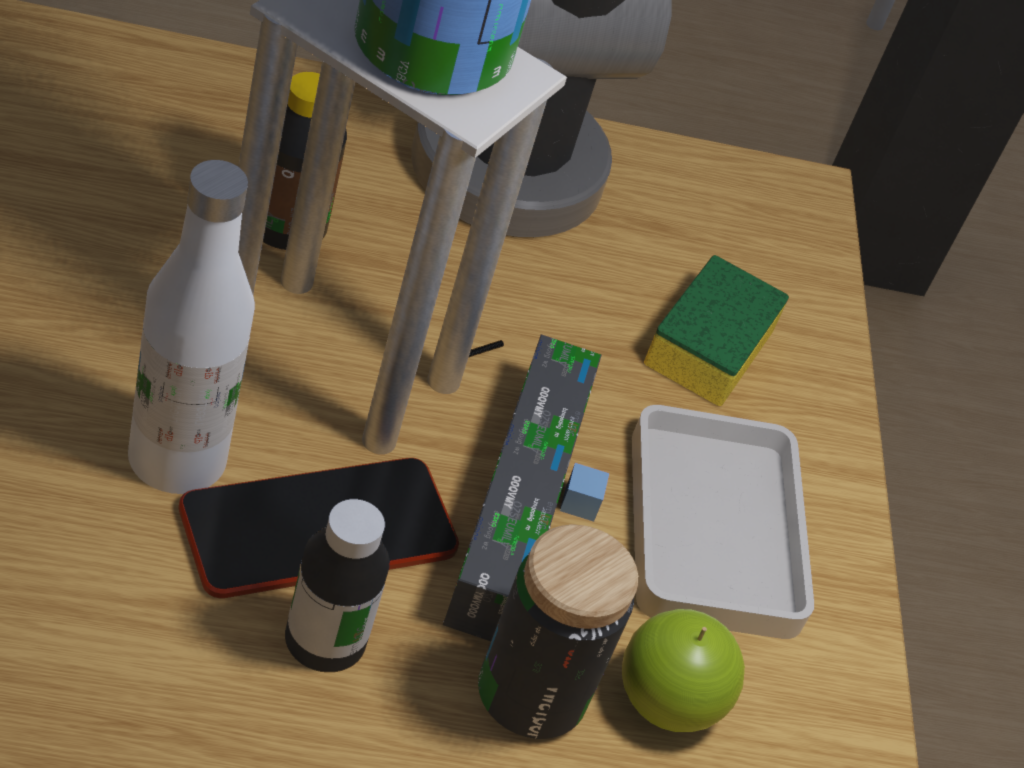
Operator: How far does the camera sit from the bottle at x=338, y=589?
Robot: 41.5 inches.
Operator: Find the distance between the box at x=524, y=482 and the camera.
Robot: 46.2 inches.
Operator: Guess how far the jar at x=558, y=631 is from the lens.
Robot: 40.6 inches.
Operator: Depth-wise, pixel x=835, y=260 or the phone at x=288, y=509: which comes first?
Robot: The phone at x=288, y=509.
